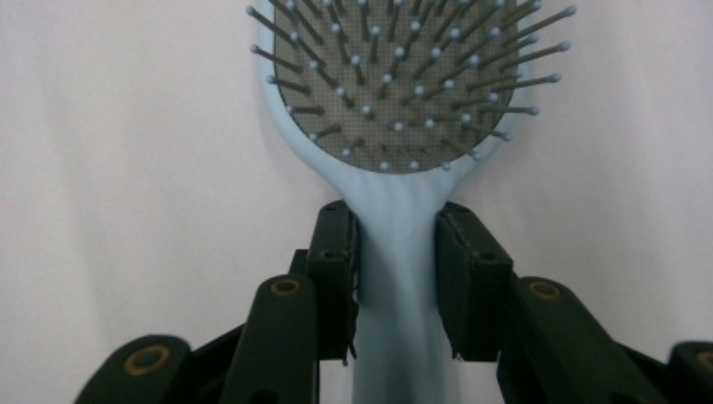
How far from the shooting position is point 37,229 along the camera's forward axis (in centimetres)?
11.0

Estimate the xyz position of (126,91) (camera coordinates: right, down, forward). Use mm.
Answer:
(-69, -33, 110)

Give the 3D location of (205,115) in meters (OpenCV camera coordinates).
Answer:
(-0.045, -0.026, 0.109)

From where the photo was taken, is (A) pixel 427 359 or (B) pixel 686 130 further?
(B) pixel 686 130

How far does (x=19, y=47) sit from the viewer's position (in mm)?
111

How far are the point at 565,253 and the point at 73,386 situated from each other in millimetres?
153

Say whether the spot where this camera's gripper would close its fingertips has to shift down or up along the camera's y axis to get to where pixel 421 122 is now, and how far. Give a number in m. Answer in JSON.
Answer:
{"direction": "up", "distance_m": 0.024}

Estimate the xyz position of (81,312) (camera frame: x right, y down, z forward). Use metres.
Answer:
(-0.083, 0.033, 0.110)

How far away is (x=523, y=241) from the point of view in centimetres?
10.8

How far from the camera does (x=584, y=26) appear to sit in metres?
0.108

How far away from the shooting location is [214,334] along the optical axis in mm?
109

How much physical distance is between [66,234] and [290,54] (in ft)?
0.298

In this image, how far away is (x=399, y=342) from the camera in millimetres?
83

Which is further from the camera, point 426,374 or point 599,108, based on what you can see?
point 599,108

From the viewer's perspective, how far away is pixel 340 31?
7.2 centimetres

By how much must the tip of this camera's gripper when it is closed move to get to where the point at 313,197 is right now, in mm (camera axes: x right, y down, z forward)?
(-21, -8, -4)

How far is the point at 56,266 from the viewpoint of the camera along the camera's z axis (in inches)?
4.33

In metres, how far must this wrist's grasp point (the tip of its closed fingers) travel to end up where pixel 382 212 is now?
0.029

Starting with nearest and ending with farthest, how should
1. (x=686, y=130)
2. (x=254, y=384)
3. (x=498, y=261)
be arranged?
(x=254, y=384), (x=498, y=261), (x=686, y=130)

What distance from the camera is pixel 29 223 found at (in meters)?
0.110

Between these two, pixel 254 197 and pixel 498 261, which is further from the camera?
pixel 254 197

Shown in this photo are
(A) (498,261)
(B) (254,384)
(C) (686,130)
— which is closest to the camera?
(B) (254,384)

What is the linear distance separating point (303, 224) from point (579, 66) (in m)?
0.095

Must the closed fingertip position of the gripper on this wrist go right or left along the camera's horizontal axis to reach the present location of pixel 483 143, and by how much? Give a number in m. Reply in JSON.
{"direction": "right", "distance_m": 0.020}

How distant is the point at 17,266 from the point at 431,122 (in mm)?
128

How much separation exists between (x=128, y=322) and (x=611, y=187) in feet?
0.491

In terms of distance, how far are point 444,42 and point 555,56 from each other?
55mm
